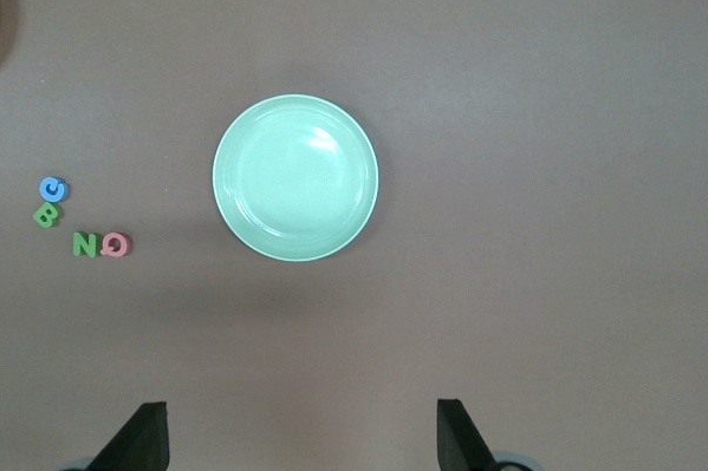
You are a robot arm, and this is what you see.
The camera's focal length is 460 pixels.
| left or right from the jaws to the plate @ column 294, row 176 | left |
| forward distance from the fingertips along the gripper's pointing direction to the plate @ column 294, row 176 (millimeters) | 417 |
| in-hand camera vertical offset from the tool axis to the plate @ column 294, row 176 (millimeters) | up by 94 |
